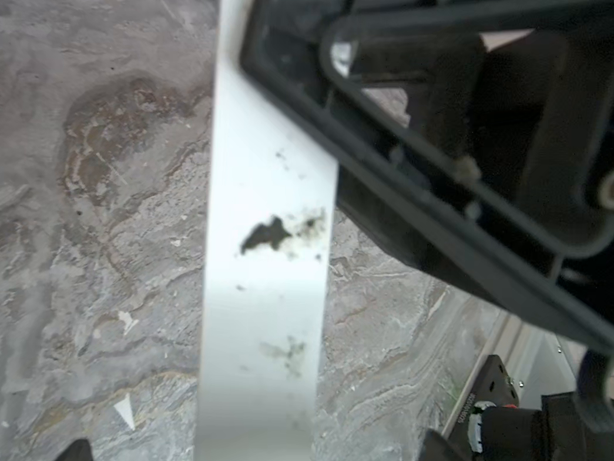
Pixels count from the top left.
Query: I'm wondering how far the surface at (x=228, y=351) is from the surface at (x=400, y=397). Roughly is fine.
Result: I get 0.35 m.
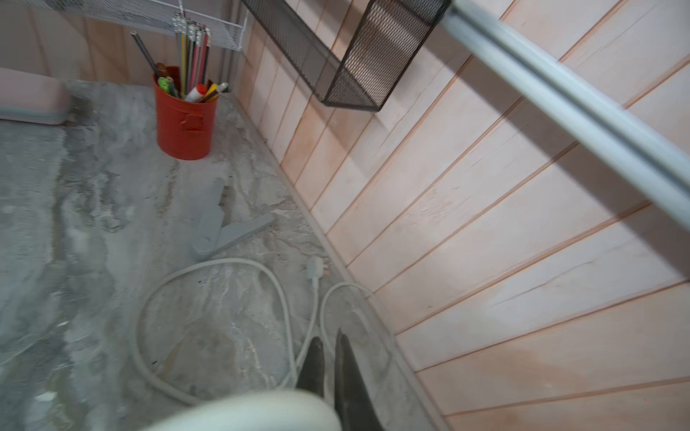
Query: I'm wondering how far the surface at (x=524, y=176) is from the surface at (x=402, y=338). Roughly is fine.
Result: I get 0.31 m.
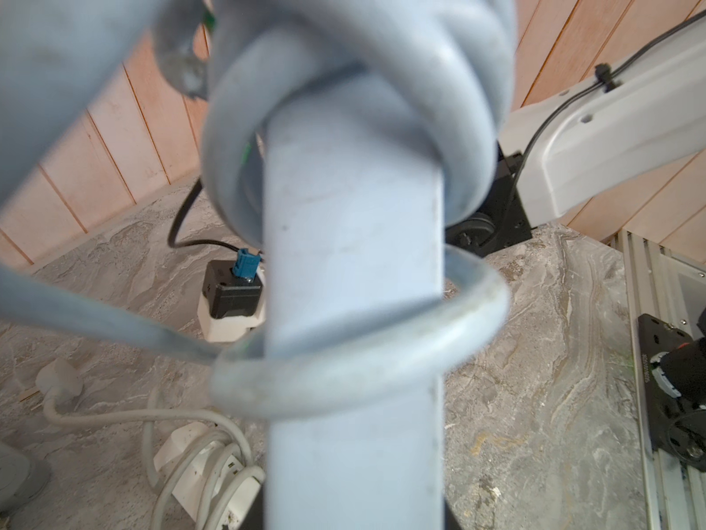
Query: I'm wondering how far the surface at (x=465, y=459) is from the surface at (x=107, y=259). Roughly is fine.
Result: I get 0.47 m.
